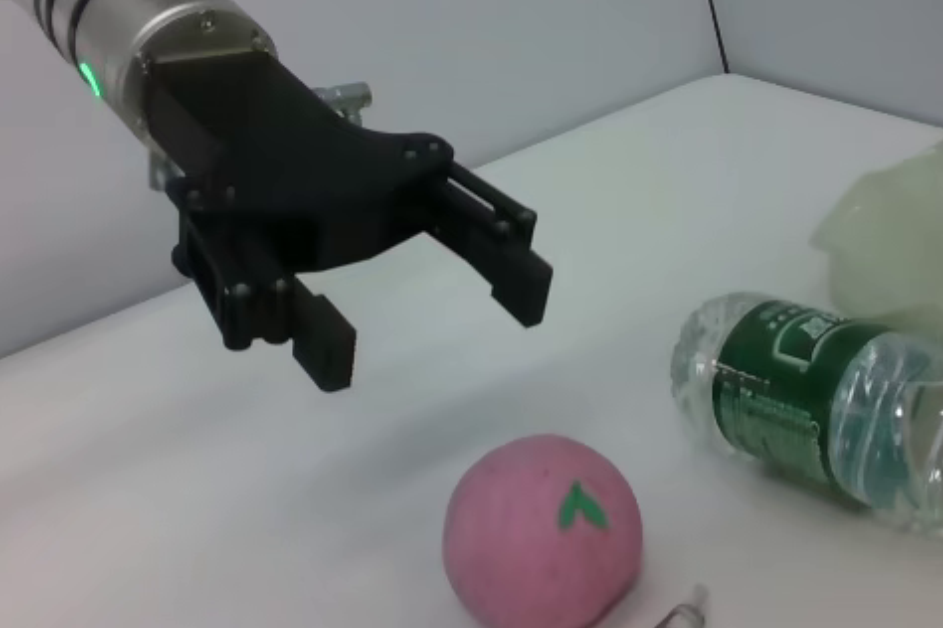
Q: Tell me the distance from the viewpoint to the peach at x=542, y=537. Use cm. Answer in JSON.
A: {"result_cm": 39.1}
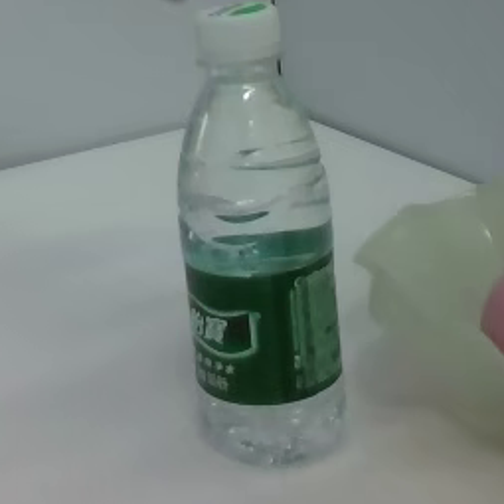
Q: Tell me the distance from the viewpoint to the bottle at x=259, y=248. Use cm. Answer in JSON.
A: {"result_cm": 44.7}
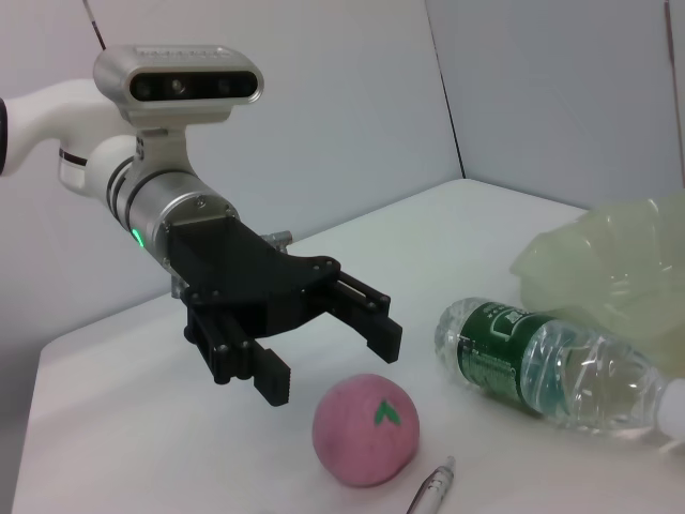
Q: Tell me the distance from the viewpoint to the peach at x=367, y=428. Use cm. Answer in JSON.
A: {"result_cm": 39.1}
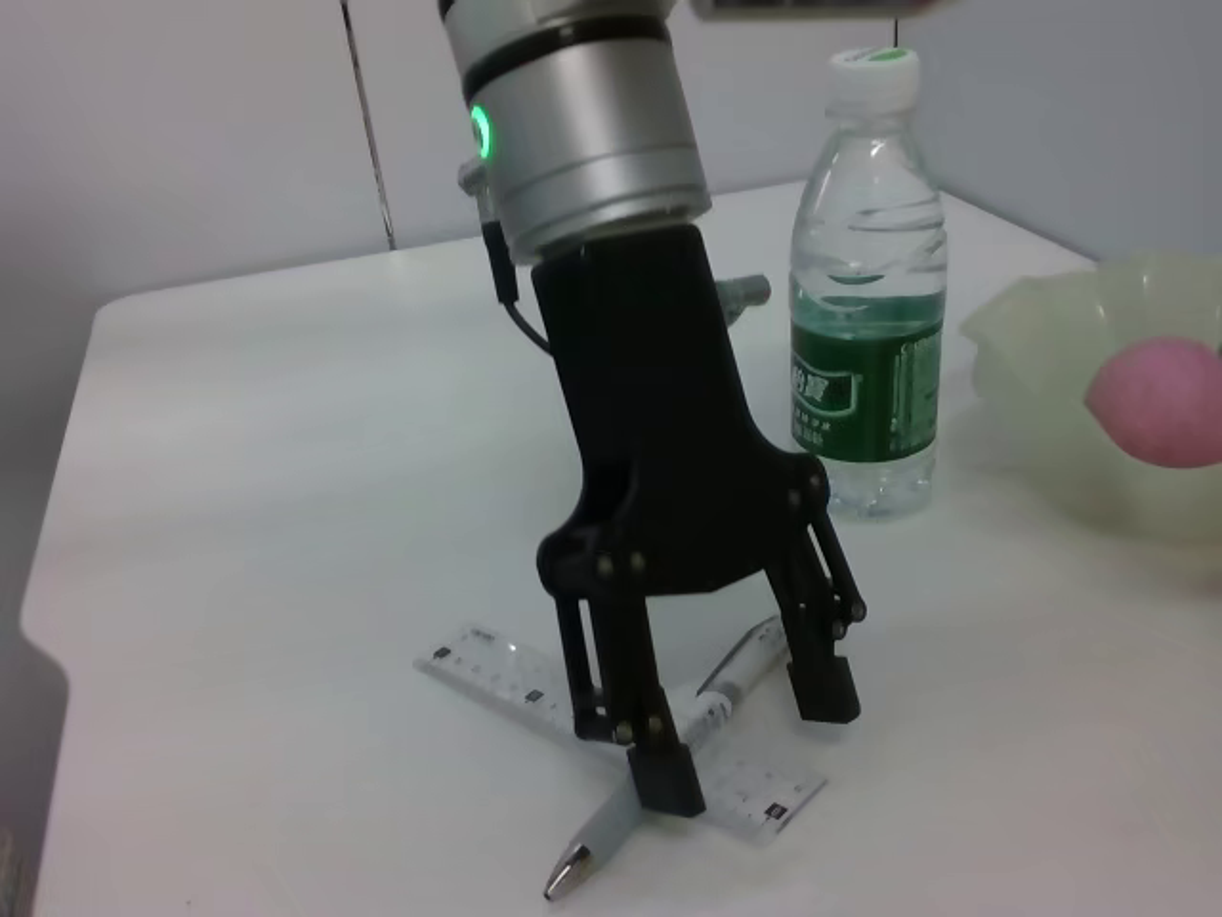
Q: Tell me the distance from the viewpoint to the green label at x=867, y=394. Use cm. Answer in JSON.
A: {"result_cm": 44.6}
